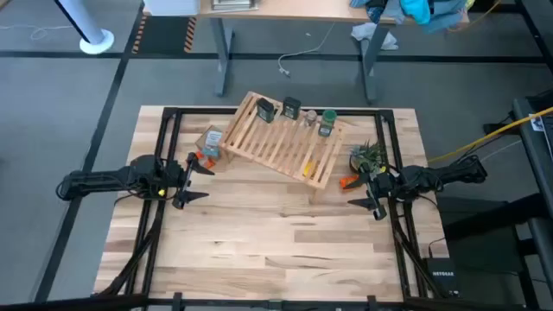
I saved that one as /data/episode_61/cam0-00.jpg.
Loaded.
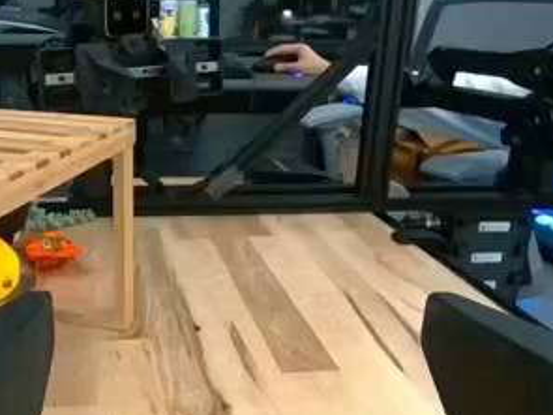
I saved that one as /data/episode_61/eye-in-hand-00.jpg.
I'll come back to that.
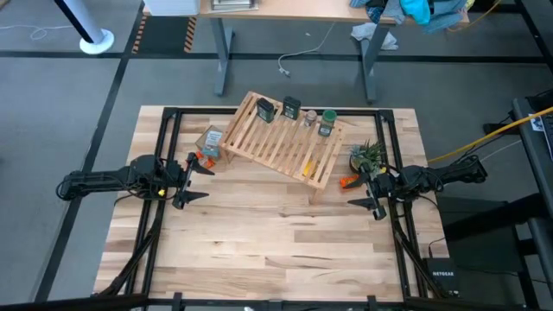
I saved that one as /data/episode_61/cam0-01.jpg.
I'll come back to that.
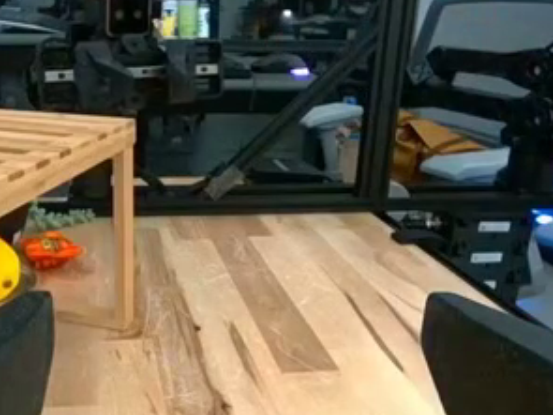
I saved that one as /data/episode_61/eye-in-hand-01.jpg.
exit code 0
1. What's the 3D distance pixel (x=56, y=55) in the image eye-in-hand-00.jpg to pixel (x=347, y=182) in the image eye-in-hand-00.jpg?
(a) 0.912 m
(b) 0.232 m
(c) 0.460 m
(c)
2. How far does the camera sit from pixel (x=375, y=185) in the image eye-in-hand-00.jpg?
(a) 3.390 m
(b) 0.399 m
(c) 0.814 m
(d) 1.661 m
(c)
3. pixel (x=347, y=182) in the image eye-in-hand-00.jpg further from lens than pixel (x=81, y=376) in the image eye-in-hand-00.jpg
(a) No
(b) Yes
(b)
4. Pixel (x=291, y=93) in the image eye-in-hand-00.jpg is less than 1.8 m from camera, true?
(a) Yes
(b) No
(a)
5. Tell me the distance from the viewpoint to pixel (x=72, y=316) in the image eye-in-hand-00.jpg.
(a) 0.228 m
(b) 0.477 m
(b)
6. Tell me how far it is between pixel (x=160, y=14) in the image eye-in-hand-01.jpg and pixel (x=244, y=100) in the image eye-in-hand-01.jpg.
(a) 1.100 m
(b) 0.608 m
(b)
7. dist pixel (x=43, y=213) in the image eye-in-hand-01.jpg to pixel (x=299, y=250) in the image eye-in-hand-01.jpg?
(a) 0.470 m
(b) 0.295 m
(b)
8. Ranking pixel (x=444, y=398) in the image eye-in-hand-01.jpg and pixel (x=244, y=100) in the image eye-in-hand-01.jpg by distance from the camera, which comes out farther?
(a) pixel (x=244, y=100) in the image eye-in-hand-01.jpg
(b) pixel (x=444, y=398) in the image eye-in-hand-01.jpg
(a)
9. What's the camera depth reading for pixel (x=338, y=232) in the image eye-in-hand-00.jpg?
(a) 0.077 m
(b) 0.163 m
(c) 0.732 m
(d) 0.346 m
(c)
